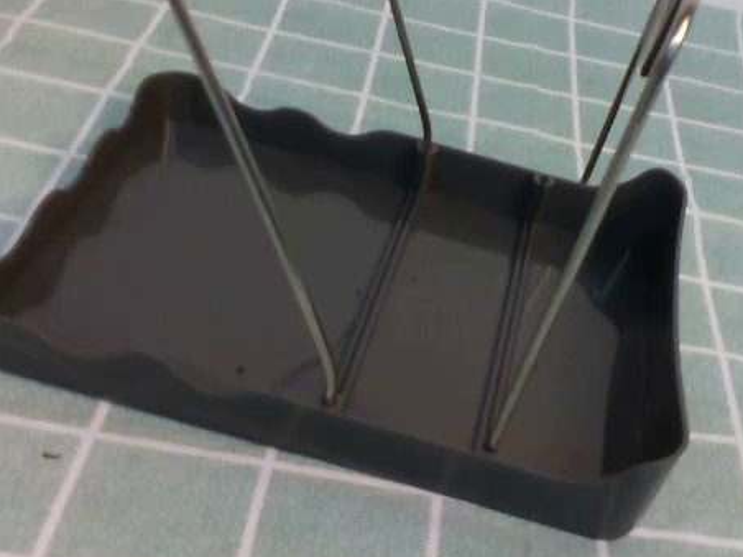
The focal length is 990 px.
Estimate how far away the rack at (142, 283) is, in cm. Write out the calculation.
Real size ~ 22.3 cm
Edge pixels: (94, 146), (683, 193)
Size in pixels = sqrt((683 - 94)**2 + (193 - 146)**2) = 591 px
Depth = focal length * real size / size in pixels = 990 * 22.3 / 591 = 37.4 cm
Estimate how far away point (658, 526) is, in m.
0.324
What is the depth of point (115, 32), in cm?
45.6
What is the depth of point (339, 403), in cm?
32.3
